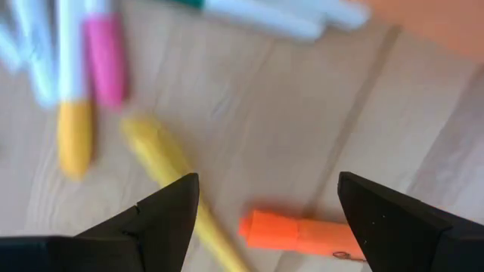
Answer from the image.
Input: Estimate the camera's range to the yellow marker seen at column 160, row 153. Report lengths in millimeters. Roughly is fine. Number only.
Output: 117
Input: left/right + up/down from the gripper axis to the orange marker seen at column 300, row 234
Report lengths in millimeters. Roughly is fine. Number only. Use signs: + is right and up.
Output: [19, -35]
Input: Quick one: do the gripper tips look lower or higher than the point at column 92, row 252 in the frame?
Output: higher
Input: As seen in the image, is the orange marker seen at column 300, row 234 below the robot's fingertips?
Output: yes
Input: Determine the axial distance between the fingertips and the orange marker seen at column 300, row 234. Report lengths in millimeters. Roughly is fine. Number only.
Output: 6
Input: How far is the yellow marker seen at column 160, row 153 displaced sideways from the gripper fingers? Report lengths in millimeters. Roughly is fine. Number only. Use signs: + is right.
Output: -50
